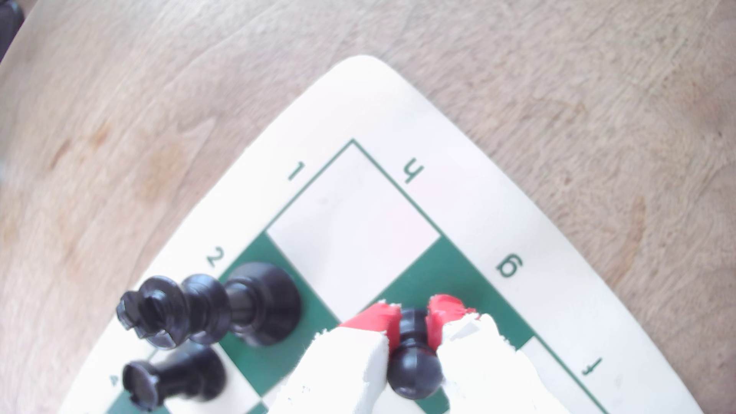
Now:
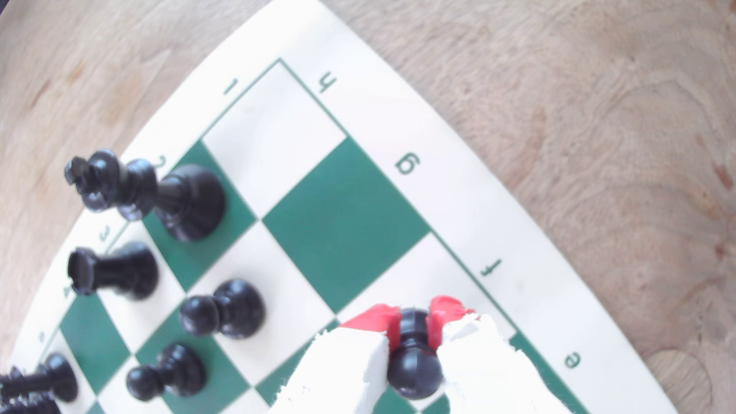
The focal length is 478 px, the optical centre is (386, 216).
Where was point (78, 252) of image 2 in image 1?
[134, 365]
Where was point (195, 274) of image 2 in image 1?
[271, 379]
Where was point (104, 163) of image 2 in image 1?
[163, 294]
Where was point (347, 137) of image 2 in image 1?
[442, 236]
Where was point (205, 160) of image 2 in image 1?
[273, 257]
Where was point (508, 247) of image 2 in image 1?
[608, 347]
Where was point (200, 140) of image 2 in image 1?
[264, 233]
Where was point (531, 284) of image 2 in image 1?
[626, 379]
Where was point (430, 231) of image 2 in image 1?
[534, 336]
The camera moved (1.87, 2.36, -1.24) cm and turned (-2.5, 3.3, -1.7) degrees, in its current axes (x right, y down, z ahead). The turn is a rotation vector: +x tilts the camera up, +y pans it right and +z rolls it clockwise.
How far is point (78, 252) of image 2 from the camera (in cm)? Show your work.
Match in image 1: (134, 365)
Lens distortion: too large to triangulate
Depth ≈ 11.6 cm
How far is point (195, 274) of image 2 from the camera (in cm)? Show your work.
Match in image 1: (271, 379)
Lens distortion: too large to triangulate
Depth ≈ 14.4 cm
